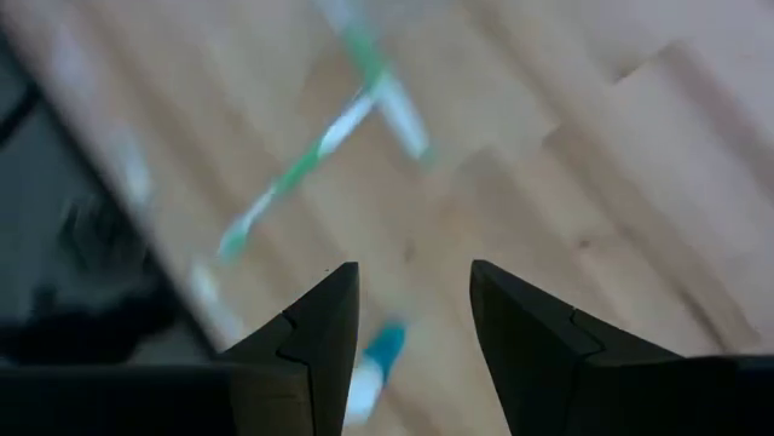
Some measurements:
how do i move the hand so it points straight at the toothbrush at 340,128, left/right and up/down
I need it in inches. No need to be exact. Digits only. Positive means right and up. (-2, +0)
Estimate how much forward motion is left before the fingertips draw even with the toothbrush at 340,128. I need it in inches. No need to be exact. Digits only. 8
